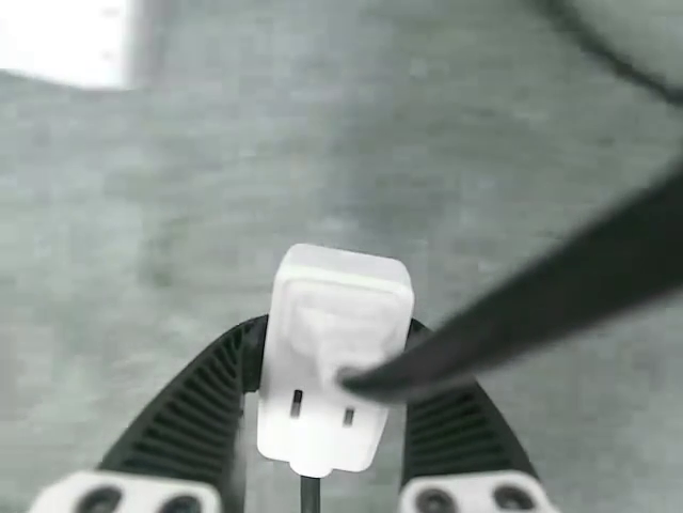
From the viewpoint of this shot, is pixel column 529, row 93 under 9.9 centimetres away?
no
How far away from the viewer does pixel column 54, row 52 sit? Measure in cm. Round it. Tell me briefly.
Estimated at 15 centimetres.
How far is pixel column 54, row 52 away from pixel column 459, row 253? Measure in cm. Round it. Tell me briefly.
15 centimetres
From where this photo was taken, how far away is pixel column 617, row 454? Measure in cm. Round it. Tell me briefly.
Pixel column 617, row 454 sits about 19 centimetres away.
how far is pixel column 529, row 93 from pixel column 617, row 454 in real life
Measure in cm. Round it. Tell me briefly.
That's roughly 14 centimetres.
